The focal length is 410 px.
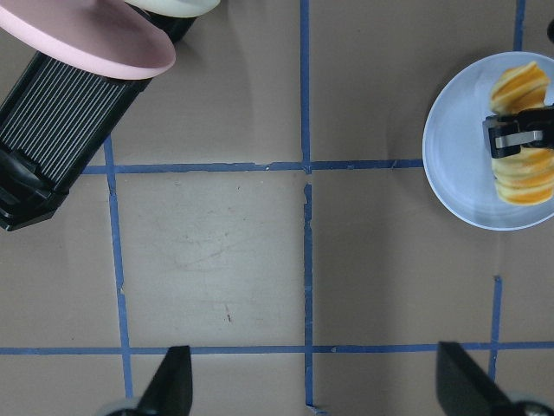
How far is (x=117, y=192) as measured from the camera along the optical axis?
50.1 centimetres

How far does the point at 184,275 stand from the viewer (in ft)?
1.71

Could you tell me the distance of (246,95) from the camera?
1.559 ft

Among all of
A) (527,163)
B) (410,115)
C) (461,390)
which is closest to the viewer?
(461,390)

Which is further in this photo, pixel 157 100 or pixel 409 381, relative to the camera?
pixel 409 381

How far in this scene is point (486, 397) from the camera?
106 millimetres

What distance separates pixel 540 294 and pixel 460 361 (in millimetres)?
484

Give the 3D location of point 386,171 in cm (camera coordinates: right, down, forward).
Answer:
(12.4, -4.3, 49.1)

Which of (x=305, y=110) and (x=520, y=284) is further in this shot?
(x=520, y=284)

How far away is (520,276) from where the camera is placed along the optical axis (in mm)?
512

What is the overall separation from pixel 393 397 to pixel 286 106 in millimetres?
410

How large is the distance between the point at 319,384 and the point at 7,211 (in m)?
0.43

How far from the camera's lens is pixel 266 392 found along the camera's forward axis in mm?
551

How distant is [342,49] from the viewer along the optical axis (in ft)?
1.52

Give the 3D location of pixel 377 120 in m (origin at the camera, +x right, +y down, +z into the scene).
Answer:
(0.111, -0.102, 0.479)

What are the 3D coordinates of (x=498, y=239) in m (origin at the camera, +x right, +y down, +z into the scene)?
(0.267, 0.041, 0.504)

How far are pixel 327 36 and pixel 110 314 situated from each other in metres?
0.44

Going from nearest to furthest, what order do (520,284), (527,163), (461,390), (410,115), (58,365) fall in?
(461,390)
(527,163)
(410,115)
(520,284)
(58,365)

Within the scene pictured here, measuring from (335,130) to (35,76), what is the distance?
13.86 inches

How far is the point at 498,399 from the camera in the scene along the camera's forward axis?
0.10m

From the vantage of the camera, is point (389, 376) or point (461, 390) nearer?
point (461, 390)

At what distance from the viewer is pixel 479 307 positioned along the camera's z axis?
52.0 centimetres

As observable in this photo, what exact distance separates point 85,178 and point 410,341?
1.519 ft
